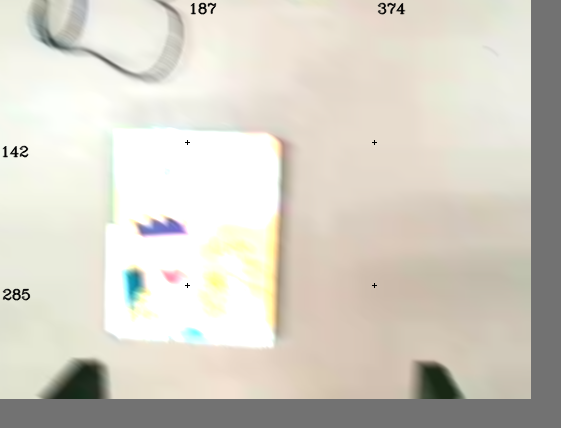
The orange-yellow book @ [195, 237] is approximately 18.6 centimetres in width.
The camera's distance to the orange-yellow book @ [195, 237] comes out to 60.3 centimetres.
